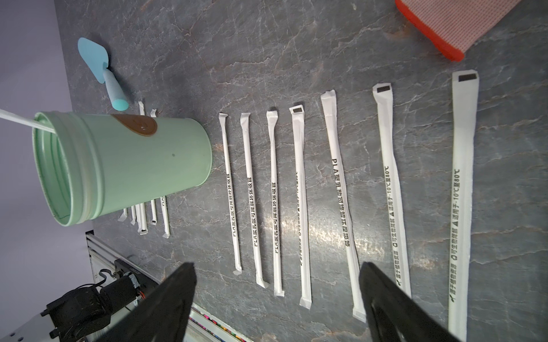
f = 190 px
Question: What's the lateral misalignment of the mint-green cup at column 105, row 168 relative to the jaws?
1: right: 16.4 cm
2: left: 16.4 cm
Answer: 2

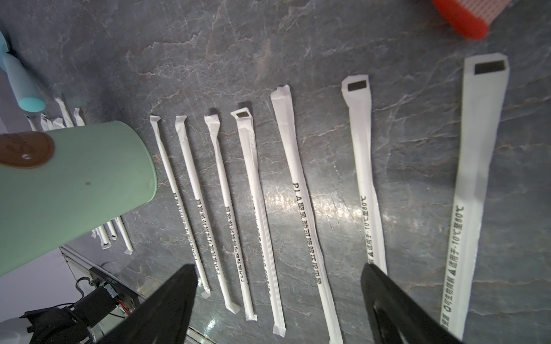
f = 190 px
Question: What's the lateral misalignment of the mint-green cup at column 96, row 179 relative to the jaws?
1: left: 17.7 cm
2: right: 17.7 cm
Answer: 1

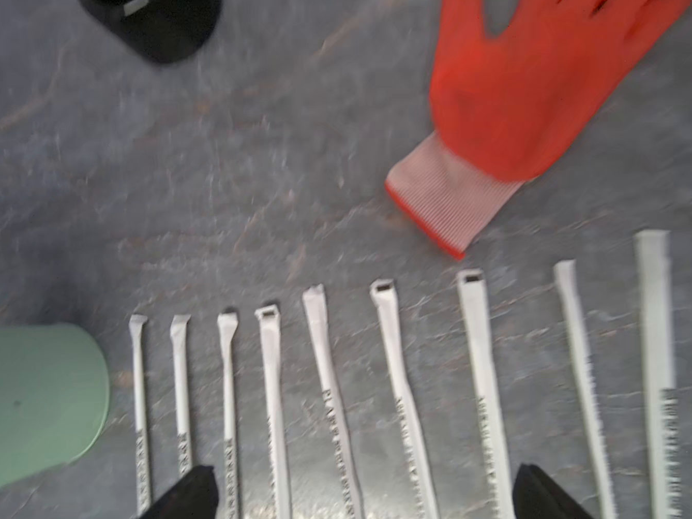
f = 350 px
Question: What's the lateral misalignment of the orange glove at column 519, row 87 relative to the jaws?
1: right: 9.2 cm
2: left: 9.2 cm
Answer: 1

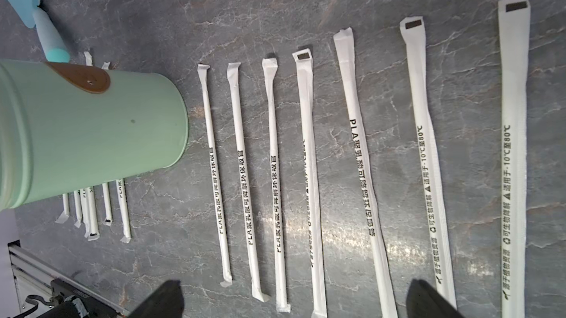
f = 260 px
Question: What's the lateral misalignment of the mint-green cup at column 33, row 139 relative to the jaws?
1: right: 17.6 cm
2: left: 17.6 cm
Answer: 2

